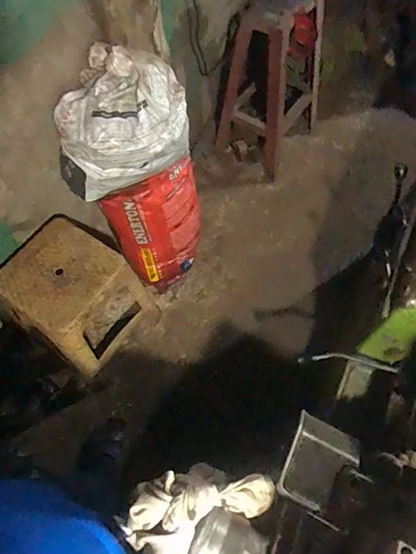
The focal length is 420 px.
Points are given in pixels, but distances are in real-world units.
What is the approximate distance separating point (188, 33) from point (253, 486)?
60.96 inches

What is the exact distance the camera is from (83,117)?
1095 mm

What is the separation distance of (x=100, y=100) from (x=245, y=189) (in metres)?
0.91

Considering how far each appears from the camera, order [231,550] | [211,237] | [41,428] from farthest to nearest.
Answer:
[211,237]
[41,428]
[231,550]

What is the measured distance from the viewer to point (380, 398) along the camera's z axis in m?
1.03

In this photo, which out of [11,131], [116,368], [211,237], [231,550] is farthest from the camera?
[211,237]

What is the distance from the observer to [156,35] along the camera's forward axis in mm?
1351

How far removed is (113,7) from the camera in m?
1.09

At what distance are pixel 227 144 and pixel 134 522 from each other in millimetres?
1834

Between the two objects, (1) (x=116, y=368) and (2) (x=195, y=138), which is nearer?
(1) (x=116, y=368)

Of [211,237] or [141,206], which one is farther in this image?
[211,237]

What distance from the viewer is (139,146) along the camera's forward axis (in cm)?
113.2

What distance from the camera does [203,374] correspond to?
158.9 centimetres

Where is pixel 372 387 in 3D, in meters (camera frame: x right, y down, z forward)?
(0.407, 0.272, 1.054)

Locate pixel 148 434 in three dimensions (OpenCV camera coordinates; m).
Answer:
(-0.208, 0.551, 1.490)

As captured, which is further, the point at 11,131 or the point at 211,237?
the point at 211,237

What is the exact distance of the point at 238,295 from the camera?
168.8 cm

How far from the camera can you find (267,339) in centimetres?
159.4

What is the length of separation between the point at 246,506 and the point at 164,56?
142.8 centimetres

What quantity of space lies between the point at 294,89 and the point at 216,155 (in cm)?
55.5

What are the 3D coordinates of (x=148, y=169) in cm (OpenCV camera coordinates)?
(-17.4, -31.6, 120.9)

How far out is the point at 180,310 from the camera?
167.3 centimetres

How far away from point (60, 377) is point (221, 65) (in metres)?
1.44
